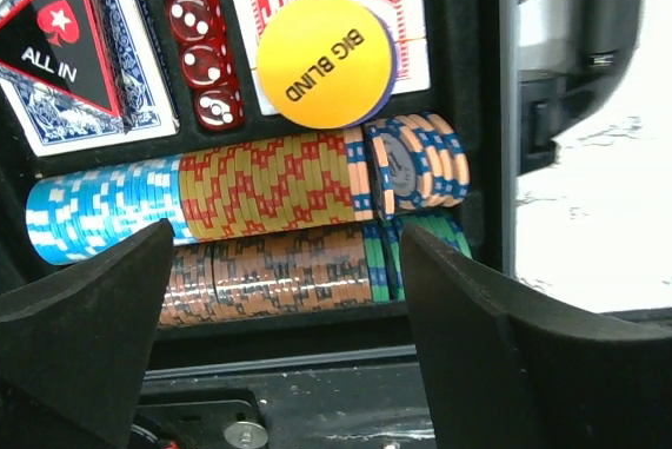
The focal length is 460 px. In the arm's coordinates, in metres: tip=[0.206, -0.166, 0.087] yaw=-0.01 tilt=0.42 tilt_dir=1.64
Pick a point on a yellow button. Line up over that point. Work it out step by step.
Yellow button: at (324, 50)
Spot straight below the gripper: (291, 189)
Offset right in the image ~ 0.011 m
Offset up in the image ~ 0.051 m
Image right, in the arm's axes = (cos(yaw), sin(yaw)) = (cos(-0.01), sin(-0.01)) = (1.000, -0.010)
Image up, in the arm's axes = (-sin(yaw), cos(yaw)) = (0.010, 1.000)
Move = offset right * image right + offset up * image up = 0.011 * (1.000, -0.010) + 0.051 * (0.010, 1.000) = (0.012, 0.051) m
New position = tip + move = (0.206, -0.166) + (0.012, 0.051) = (0.218, -0.115) m
Length of the move = sqrt(0.012**2 + 0.051**2) = 0.052 m
Already lined up (within 0.02 m)? 0.052 >= 0.02, so no
